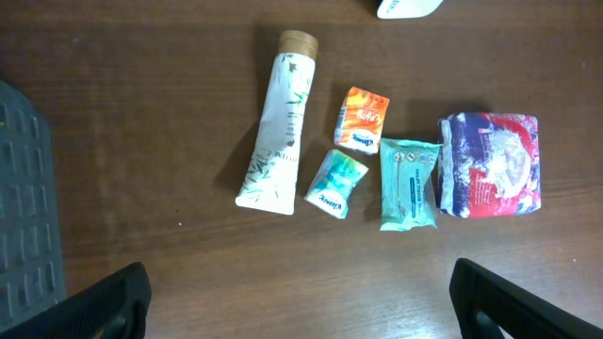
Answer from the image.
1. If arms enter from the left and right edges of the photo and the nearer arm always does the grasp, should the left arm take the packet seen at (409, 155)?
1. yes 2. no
2
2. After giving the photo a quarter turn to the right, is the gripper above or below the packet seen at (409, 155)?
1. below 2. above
2
